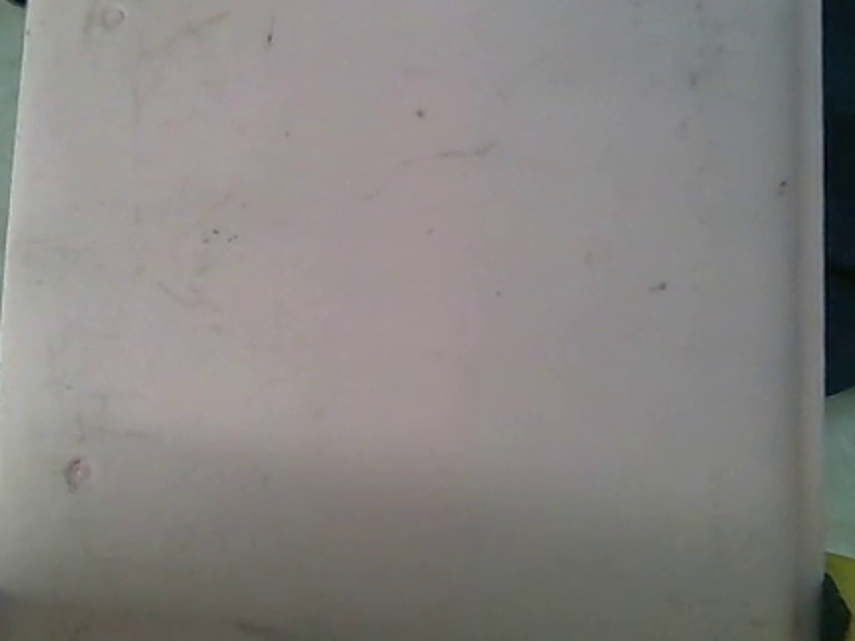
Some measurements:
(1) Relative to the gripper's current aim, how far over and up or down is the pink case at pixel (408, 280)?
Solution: Right by 0.2 centimetres, up by 3.9 centimetres
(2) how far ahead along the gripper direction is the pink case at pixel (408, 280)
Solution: 0.8 centimetres
